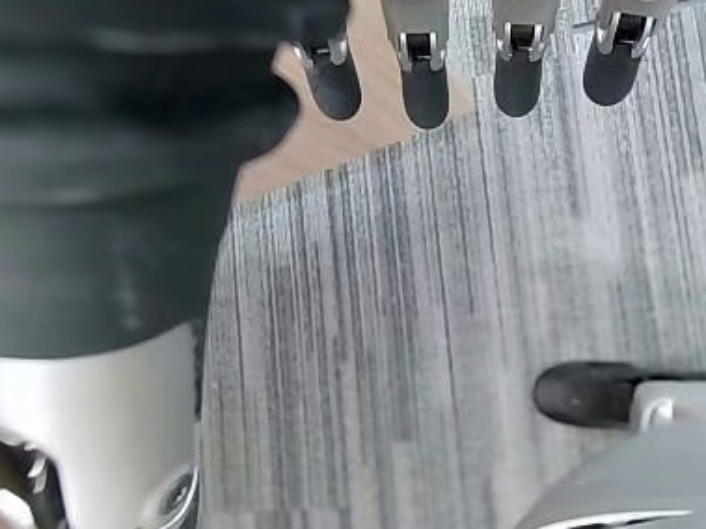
Who is nearer to the camera, the spot at 546,34 or the spot at 142,503? -> The spot at 142,503.
Work out how far the spot at 392,354 is from the camera's viewpoint. -> About 0.609 m.
Which one is more in the foreground, the spot at 308,32 or the spot at 518,459? -> The spot at 308,32.
